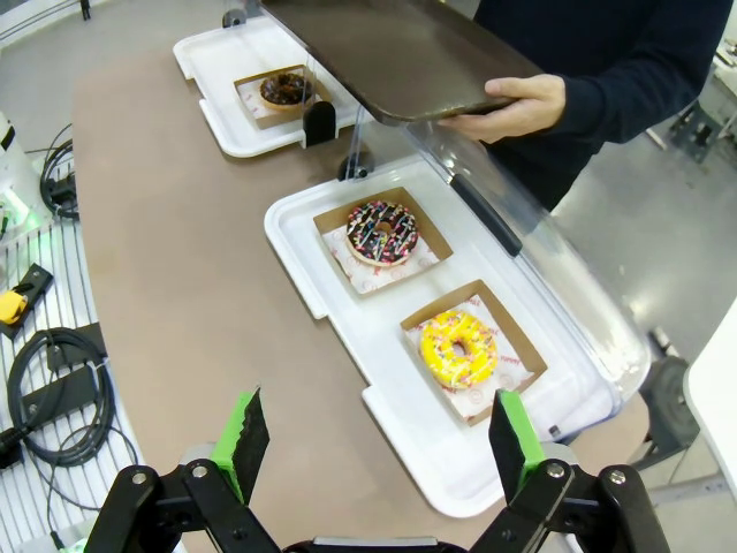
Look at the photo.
* **distant one of the spot at pixel (x=704, y=305), the spot at pixel (x=200, y=227):** the spot at pixel (x=704, y=305)
* **depth at the yellow donut seen at (x=460, y=348):** 46.8 centimetres
* **front-most of the chocolate sprinkle donut seen at (x=382, y=230), the spot at pixel (x=432, y=346):** the spot at pixel (x=432, y=346)
* **depth reading for the spot at pixel (x=331, y=408):** 44.6 centimetres
* **the spot at pixel (x=478, y=209) z-depth:** 35.5 centimetres
* **estimated depth of the spot at pixel (x=585, y=65):** 51.0 centimetres
